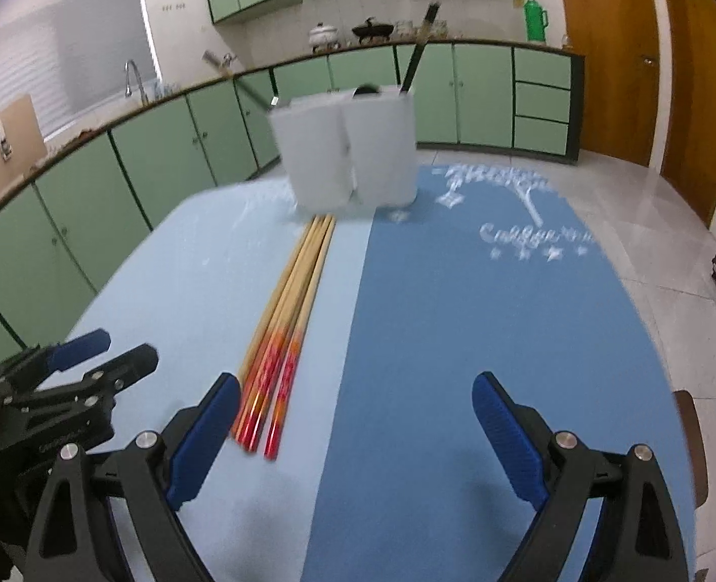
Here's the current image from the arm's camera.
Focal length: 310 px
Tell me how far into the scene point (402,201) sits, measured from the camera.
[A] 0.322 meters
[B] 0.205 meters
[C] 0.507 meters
A

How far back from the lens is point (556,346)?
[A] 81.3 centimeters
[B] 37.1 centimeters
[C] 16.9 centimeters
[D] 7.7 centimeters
C

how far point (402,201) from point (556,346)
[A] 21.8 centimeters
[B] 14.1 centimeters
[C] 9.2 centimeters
A

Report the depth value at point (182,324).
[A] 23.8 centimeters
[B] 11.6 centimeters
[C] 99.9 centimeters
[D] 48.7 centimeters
A

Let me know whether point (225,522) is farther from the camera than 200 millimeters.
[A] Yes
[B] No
B

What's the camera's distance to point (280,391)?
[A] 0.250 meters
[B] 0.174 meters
B

